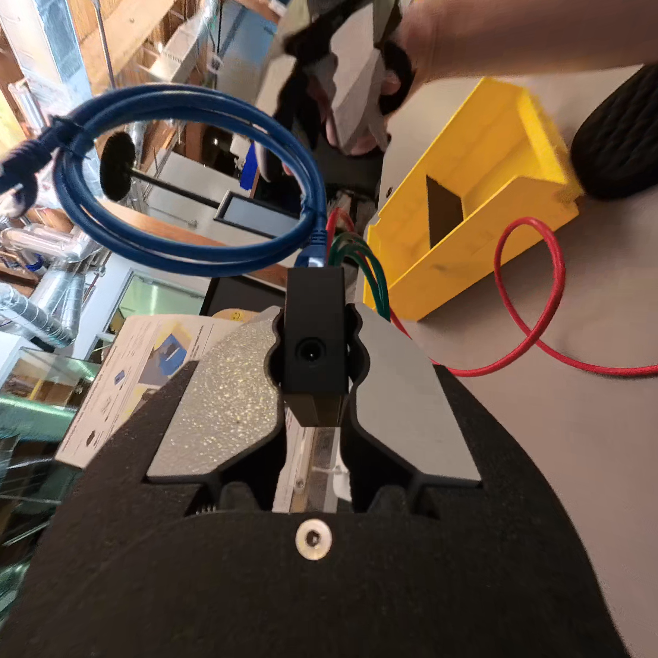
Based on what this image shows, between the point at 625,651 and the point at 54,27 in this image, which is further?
the point at 54,27

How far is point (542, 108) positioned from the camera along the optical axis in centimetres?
38.8

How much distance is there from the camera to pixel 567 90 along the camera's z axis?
0.397 m

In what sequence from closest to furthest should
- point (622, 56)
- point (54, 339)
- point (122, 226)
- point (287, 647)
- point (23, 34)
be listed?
point (287, 647) → point (122, 226) → point (622, 56) → point (23, 34) → point (54, 339)

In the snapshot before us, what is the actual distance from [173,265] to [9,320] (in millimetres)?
3650

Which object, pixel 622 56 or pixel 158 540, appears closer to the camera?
pixel 158 540

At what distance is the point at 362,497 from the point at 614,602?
0.268 m

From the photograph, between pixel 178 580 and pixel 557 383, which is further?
pixel 557 383

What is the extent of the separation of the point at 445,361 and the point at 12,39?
128.87 inches

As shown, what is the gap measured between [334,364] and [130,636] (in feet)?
0.256

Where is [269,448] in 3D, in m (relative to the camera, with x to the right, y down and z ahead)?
(-0.014, 0.028, 0.069)

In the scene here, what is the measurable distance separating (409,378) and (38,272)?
14.164ft

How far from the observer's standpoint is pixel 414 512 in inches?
2.61

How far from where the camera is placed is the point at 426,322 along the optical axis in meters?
0.512

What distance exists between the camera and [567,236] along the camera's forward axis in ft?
1.096

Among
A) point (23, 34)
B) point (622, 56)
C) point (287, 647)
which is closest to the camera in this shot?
point (287, 647)

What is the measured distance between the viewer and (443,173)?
499 mm

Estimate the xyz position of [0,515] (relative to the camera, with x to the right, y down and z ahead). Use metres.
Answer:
(-4.158, 2.359, 3.656)

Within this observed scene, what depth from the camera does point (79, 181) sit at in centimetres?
11.1

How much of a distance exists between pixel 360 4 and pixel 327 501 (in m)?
0.718

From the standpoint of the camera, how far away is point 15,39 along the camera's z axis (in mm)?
1875

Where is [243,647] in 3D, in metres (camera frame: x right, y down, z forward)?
(-0.011, 0.041, 0.039)

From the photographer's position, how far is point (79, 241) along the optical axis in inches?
108.34
